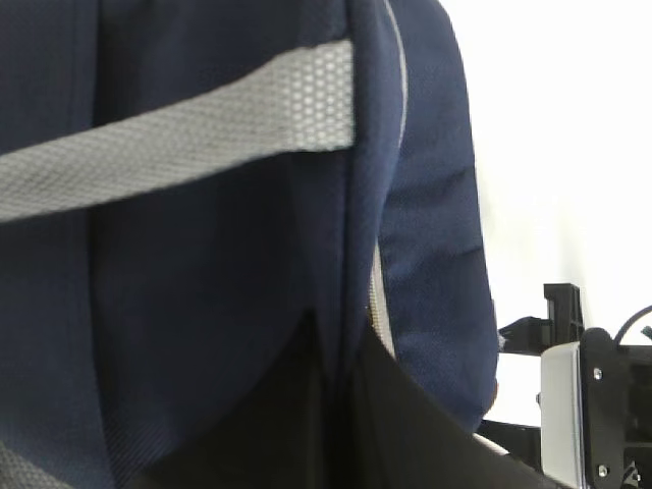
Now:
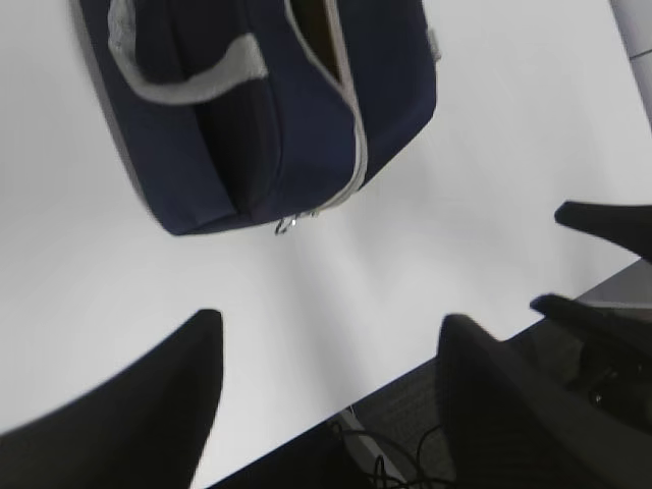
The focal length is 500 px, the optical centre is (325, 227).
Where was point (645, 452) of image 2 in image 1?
on the gripper
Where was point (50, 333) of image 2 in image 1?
out of view
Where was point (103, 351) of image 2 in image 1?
out of view
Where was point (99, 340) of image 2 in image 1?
out of view
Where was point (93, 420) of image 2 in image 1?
on the gripper
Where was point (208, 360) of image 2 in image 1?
on the gripper
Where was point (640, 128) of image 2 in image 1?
out of view
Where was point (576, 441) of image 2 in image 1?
on the gripper
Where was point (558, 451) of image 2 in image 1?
on the gripper
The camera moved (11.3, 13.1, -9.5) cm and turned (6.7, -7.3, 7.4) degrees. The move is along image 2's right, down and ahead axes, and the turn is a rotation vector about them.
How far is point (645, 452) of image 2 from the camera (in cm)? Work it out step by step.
Match in image 1: it moves with the camera, so can't triangulate
Estimated depth ~ 6.5 cm
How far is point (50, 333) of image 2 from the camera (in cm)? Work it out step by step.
Match in image 1: out of view, so can't triangulate
Estimated depth ~ 32.5 cm
